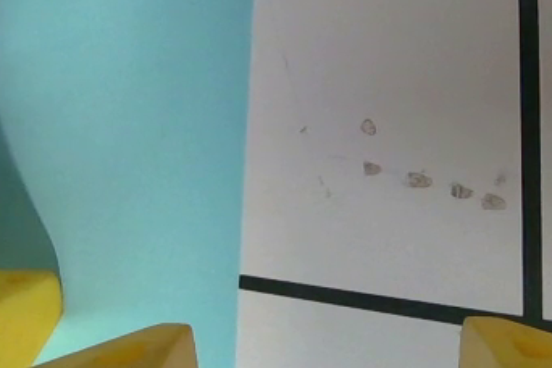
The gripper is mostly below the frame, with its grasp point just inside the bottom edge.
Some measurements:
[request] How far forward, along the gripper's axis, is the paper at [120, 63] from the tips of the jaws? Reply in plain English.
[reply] 10.7 cm or so.
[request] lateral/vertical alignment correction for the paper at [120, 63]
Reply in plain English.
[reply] 5.9 cm left and 0.4 cm up.
